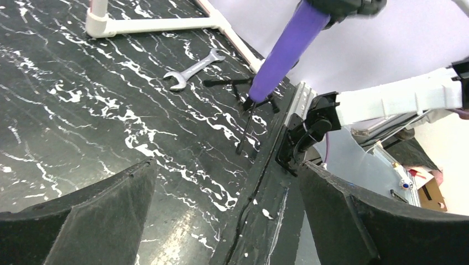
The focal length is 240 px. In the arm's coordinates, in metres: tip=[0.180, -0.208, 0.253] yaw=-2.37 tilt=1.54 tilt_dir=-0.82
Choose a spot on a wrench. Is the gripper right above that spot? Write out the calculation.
Wrench: at (181, 77)
Where the gripper would land: (133, 243)
Error right in the image ≈ 0.017 m
Error up in the image ≈ 0.332 m
Image right, in the arm's axes = (cos(yaw), sin(yaw)) = (cos(-2.37), sin(-2.37)) = (-0.717, -0.697)
Image up, in the arm's axes = (-sin(yaw), cos(yaw)) = (0.697, -0.717)
Move = error right * image right + error up * image up = 0.017 * (-0.717, -0.697) + 0.332 * (0.697, -0.717) = (0.219, -0.250) m
New position = tip + move = (0.180, -0.208) + (0.219, -0.250) = (0.399, -0.458) m
Length of the move = sqrt(0.219^2 + (-0.250)^2) = 0.332 m
Lined up (within 0.02 m)? 0.332 >= 0.02, so no
